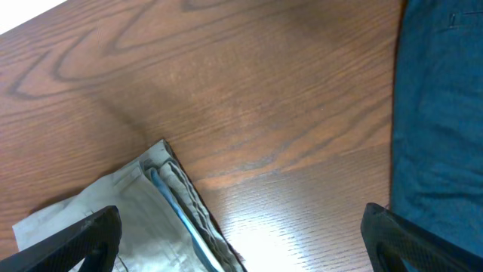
how far is the navy garment at (442, 113) off the gripper centerline, left or right? A rough figure will do.
Right by 216 millimeters
Question for the scene: gripper goes 130 millimeters ahead in its facing direction — is the navy garment at (442, 113) still beyond it? Answer yes or no.
Yes
